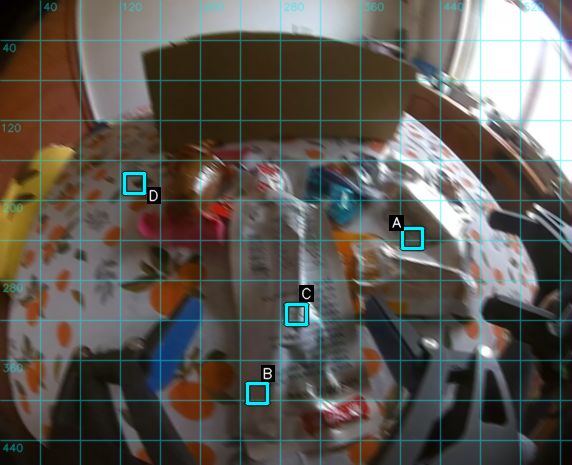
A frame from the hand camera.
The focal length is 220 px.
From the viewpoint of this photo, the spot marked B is 8.9 cm away.
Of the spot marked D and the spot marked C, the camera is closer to the spot marked C.
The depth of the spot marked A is 16.8 cm.
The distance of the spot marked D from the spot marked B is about 21.1 cm.
